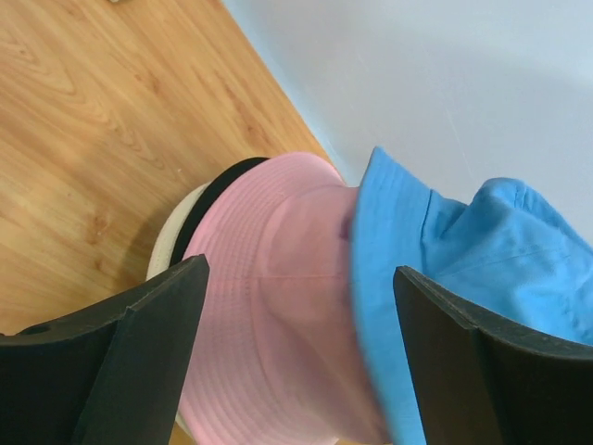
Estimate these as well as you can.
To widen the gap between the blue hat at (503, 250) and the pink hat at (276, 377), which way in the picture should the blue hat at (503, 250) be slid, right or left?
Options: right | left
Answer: right
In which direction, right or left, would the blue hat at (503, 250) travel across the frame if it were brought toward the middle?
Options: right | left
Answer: left
